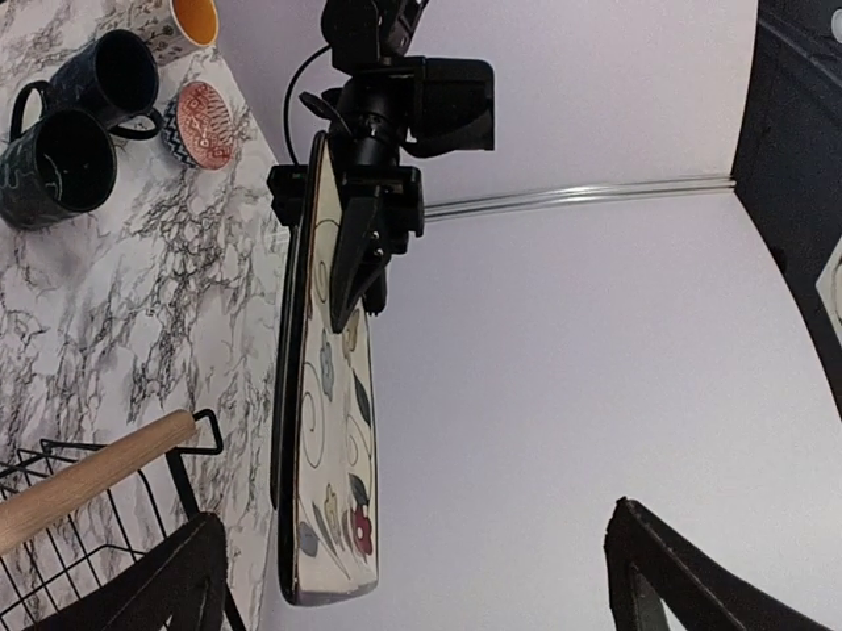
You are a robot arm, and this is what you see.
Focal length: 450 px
Suppose a radar at the camera lens pinged once. Would the echo off the dark blue-black mug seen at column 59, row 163 arrive after the echo off the wooden handle? -> yes
If a sonar at the camera pinged, whose echo would come back first, the wooden handle or the dark blue-black mug? -> the wooden handle
Which side of the photo, bottom or top, should a crop start from so that the dark blue-black mug disappears before the wooden handle? -> top
